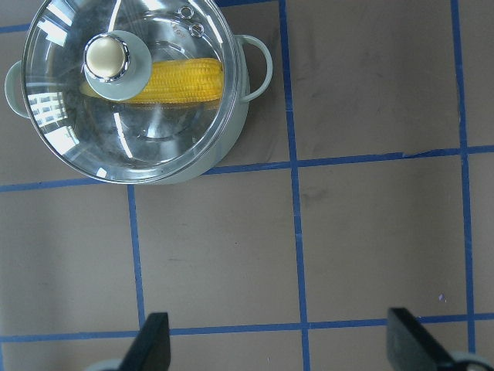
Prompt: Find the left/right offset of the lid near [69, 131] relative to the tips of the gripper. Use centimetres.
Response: Left 22.3 cm

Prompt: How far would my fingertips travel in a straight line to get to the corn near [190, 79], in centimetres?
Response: Around 33.2 cm

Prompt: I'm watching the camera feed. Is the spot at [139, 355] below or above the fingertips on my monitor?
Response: Below

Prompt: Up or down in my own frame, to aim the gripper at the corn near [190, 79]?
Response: Up

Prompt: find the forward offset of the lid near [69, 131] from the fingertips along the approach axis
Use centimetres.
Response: Around 26.9 cm

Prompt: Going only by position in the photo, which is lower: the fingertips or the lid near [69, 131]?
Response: The fingertips

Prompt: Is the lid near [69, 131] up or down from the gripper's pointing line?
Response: Up

